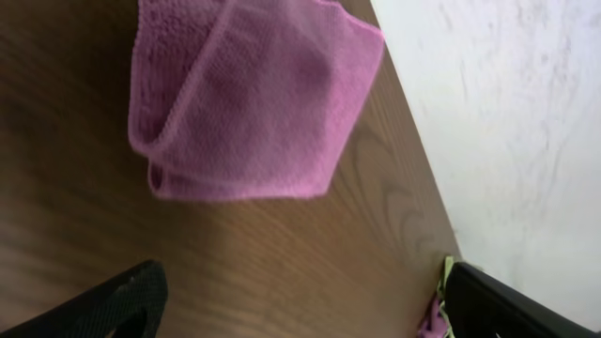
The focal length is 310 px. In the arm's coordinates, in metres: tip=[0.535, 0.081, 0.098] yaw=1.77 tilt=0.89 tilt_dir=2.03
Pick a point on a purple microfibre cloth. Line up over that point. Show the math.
Purple microfibre cloth: at (255, 69)
Spot straight below the gripper: (148, 200)
Gap right in the image ≈ 0.031 m
Gap up in the image ≈ 0.065 m
Image right, in the arm's axes = (cos(yaw), sin(yaw)) = (cos(1.77), sin(1.77)) = (-0.198, 0.980)
Image up, in the arm's axes = (-sin(yaw), cos(yaw)) = (-0.980, -0.198)
Move = gap right · image right + gap up · image up = 0.031 · (-0.198, 0.980) + 0.065 · (-0.980, -0.198) = (-0.070, 0.018) m
Target = tip + move = (0.535, 0.081) + (-0.070, 0.018) = (0.465, 0.099) m
Length of the move = √((-0.070)² + 0.018²) = 0.072 m
Already lined up (within 0.02 m)? 0.072 ≥ 0.02, so no
